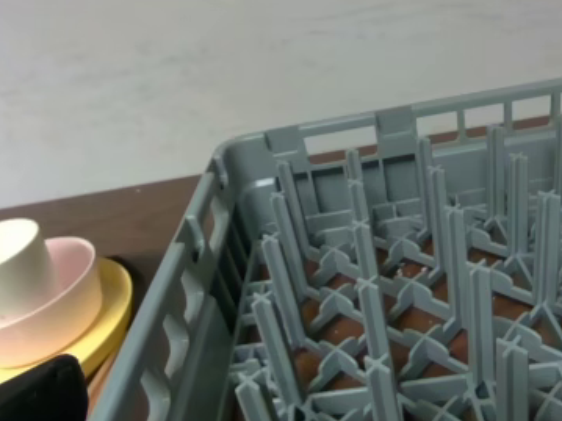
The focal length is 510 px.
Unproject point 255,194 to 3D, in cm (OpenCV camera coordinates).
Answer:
(-2.1, -1.3, 44.7)

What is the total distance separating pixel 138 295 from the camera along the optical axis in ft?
1.428

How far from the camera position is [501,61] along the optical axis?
538 mm

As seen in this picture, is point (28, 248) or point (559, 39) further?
point (559, 39)

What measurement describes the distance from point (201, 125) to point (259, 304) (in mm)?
392

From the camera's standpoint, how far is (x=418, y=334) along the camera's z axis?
29.9cm

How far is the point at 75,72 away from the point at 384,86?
13.49 inches

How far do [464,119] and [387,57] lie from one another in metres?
0.168

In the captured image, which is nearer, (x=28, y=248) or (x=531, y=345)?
(x=531, y=345)

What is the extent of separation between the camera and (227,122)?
0.600m

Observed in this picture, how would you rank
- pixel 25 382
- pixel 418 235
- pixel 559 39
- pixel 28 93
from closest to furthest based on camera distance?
pixel 25 382 → pixel 418 235 → pixel 559 39 → pixel 28 93

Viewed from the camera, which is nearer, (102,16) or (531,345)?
(531,345)

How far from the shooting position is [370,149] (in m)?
0.547

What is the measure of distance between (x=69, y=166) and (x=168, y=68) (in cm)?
18.3

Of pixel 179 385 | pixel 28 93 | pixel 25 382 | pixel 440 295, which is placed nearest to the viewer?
pixel 25 382

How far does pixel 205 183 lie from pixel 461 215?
17.8 cm

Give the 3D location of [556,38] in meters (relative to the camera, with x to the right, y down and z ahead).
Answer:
(0.297, -0.186, 0.521)

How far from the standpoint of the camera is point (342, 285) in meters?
0.378

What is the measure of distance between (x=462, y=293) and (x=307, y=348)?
0.105m

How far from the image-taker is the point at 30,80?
59.6cm

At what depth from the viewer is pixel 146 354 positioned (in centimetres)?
23.9

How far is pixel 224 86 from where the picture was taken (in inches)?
22.81

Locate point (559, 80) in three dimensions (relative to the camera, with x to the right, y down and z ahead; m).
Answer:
(0.225, -0.105, 0.390)
